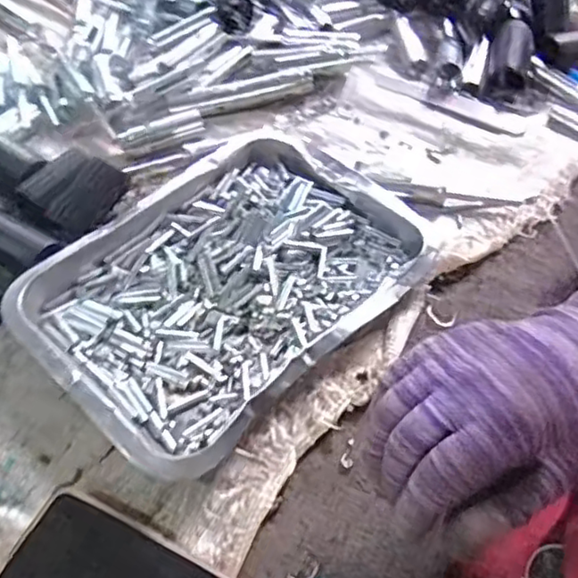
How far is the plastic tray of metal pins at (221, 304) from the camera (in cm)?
43.2
